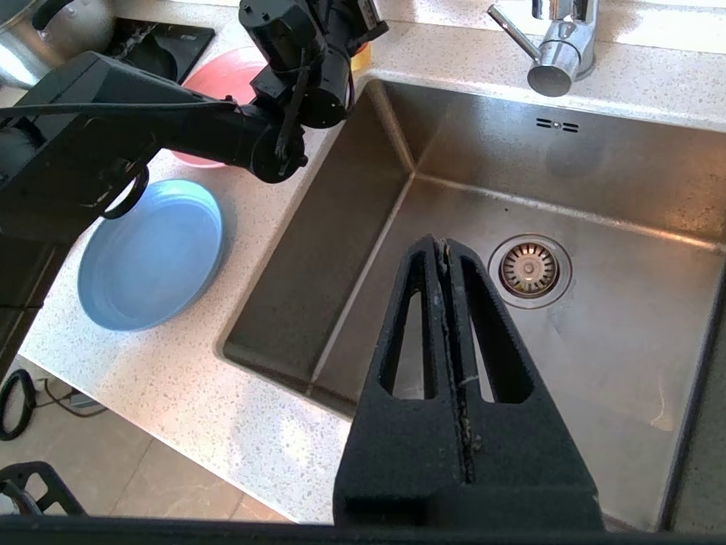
Input: What's the depth of the sink at [589, 196] in this frame in meters? Return JSON.
Output: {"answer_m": 0.632}
Input: Given point [277, 237] and the pink plate at [227, 79], return the one farther from the camera. Return JSON.
Output: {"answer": "pink plate at [227, 79]"}
Input: How far is the round drain at [530, 269] beyond point [319, 54] as seen from the camera in meters? Return JSON.
Output: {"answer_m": 0.226}
Input: What depth would a depth sensor at the camera report for the desk at [211, 409] in meters? Return JSON.
Output: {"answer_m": 0.506}
Input: What depth does the camera see the light-blue plate at [157, 261] at in meters? Return JSON.
Output: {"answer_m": 0.611}
Input: How much farther away does point [646, 459] sit than point [132, 108] in meters? Return JSON.
Output: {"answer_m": 0.187}
